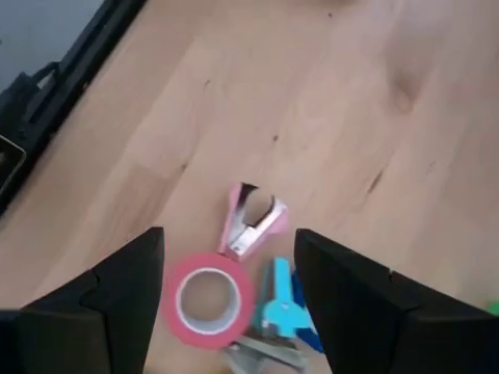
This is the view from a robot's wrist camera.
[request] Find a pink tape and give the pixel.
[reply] 207,297
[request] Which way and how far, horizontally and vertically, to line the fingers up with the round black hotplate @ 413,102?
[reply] No round black hotplate in view, so I can't say.
